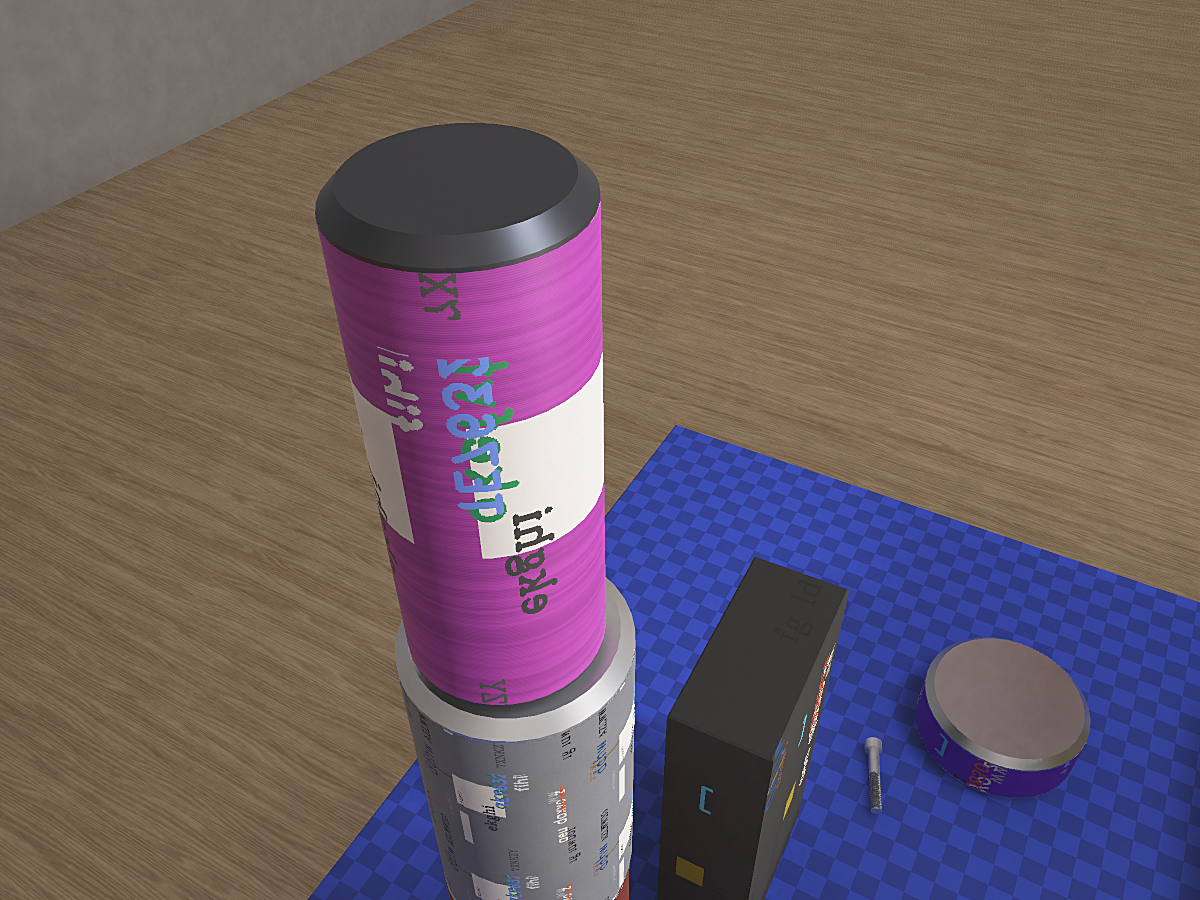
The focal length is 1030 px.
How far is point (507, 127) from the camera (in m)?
0.204
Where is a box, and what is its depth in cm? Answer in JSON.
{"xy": [746, 736], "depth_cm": 36.7}
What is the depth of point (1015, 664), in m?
0.565
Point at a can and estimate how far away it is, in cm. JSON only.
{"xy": [1002, 717], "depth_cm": 54.0}
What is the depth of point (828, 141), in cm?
299.4
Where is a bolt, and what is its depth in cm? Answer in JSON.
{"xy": [874, 773], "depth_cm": 54.7}
